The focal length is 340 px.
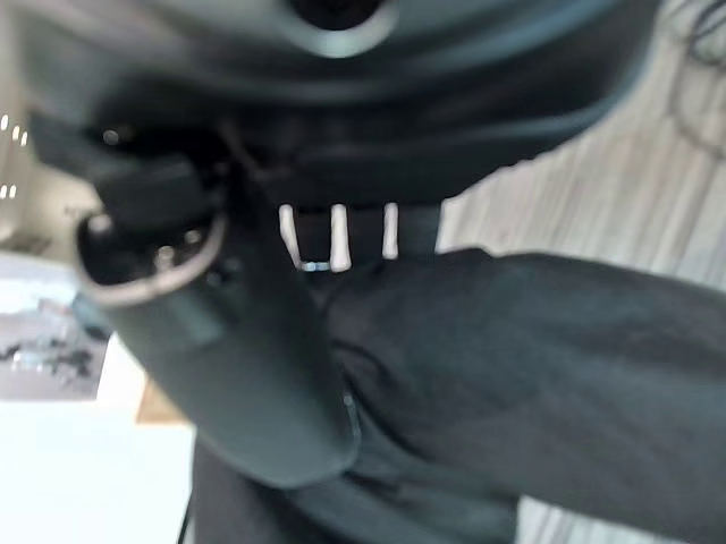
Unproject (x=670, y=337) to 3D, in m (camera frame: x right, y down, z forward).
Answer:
(0.080, 0.014, 0.088)

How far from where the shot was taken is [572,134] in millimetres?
65

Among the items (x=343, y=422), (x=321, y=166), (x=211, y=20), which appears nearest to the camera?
(x=211, y=20)

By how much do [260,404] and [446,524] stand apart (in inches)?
2.73

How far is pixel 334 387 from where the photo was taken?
3.25 inches

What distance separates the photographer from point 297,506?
0.335 ft

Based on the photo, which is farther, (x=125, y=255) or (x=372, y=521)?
(x=372, y=521)

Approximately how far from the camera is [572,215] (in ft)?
2.028

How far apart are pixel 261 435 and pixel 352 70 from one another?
0.073m

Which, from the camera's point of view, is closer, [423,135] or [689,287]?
[423,135]

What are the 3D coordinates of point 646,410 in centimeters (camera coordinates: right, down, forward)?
(6.9, 3.1, 8.3)

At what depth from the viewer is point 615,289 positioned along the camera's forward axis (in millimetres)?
95

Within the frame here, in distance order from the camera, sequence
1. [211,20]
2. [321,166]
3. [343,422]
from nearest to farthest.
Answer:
[211,20] → [321,166] → [343,422]

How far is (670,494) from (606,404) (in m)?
0.025

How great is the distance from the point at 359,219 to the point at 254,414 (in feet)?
0.219

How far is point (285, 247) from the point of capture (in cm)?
6.6

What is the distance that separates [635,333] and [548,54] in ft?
0.249

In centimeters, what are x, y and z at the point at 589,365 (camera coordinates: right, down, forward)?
(5.8, 2.1, 8.8)

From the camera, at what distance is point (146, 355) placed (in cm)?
6.1

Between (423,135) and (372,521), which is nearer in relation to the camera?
(423,135)

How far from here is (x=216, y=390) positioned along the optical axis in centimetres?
6.7

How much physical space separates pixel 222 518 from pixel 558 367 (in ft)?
0.348

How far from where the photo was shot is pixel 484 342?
91 millimetres
